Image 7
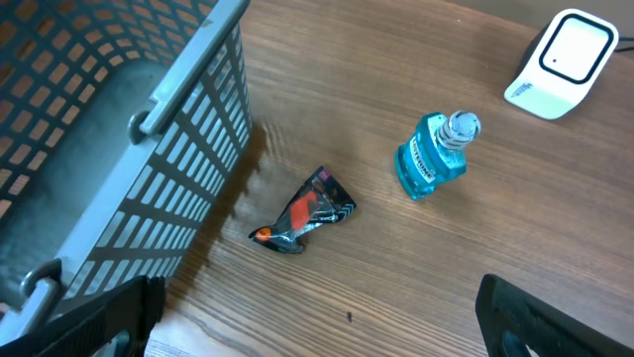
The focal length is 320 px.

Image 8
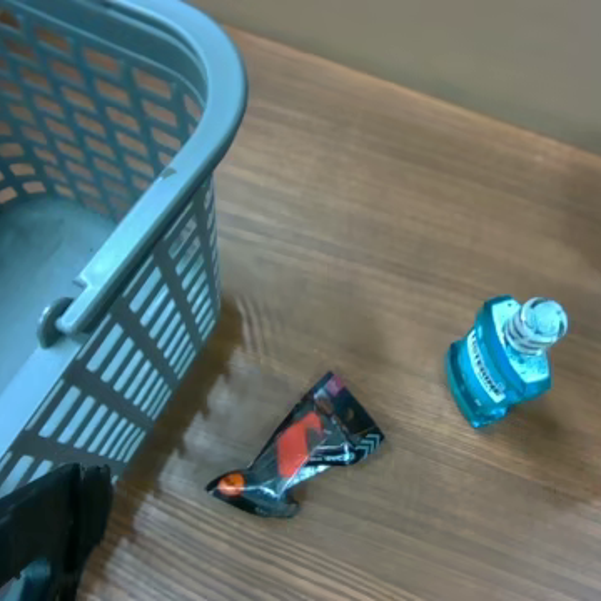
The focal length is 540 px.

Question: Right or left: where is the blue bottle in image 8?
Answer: right

